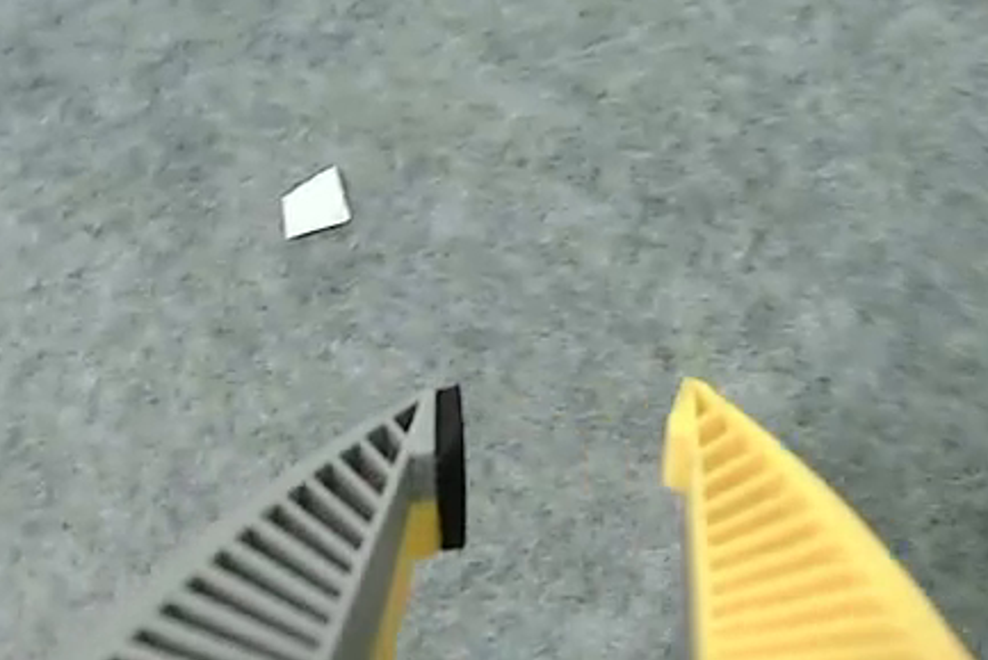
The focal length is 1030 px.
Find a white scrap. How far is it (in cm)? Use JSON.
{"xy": [316, 204], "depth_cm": 22.2}
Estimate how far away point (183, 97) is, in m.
0.235
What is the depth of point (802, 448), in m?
0.190
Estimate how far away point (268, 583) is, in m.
0.094
